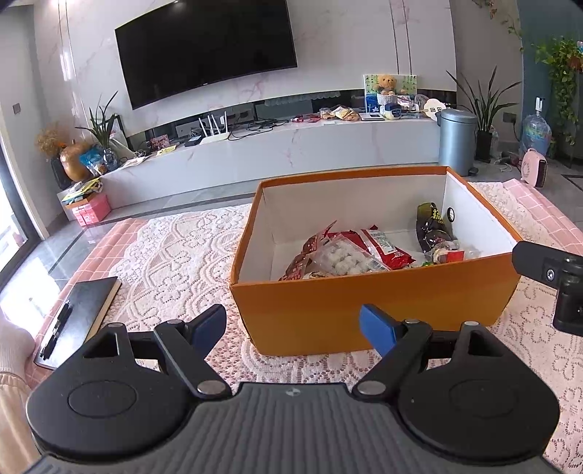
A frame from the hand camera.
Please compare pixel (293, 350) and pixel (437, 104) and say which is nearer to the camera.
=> pixel (293, 350)
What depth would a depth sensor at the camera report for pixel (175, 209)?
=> approximately 1.60 m
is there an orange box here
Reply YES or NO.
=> YES
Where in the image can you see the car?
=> not in view
